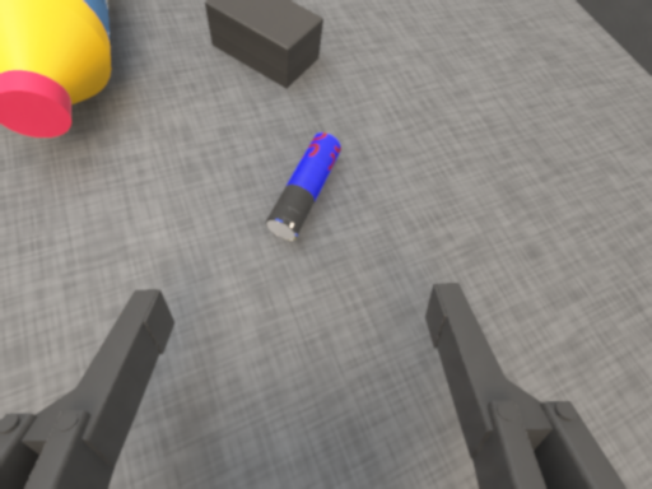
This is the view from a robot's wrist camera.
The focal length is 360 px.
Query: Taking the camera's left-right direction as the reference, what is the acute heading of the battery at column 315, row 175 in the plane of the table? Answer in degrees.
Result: approx. 67°
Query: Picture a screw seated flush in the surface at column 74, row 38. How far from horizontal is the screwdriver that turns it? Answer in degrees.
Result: approx. 22°
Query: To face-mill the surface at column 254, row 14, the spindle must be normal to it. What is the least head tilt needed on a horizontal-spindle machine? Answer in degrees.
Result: approx. 90°
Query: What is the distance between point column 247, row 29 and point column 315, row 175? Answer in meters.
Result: approx. 0.11 m
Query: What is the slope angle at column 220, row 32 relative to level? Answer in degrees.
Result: approx. 90°
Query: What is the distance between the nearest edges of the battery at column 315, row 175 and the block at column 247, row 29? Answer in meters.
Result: approx. 0.05 m
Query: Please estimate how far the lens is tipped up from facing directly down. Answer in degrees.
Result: approx. 26°
